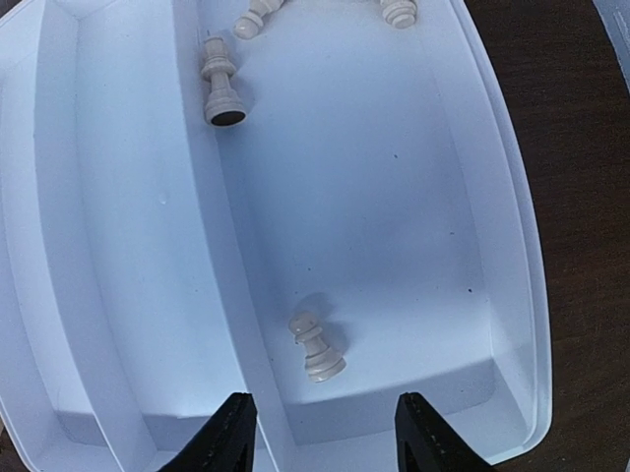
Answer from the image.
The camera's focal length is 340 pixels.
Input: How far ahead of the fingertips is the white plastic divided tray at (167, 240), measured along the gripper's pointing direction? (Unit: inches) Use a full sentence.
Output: Counting only the direction the gripper points, the white plastic divided tray at (167, 240) is ahead of the jaw tips by 2.4 inches.
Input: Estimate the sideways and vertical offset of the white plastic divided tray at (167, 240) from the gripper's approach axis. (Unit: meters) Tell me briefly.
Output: It's 0.069 meters left and 0.029 meters up.
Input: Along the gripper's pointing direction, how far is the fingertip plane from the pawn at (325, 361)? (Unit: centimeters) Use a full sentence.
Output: Ignoring sideways offset, the pawn at (325, 361) is ahead of the fingertips along the gripper's axis by 3.2 centimeters.
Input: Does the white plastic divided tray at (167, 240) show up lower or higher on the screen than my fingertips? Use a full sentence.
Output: The white plastic divided tray at (167, 240) is higher in the photo.
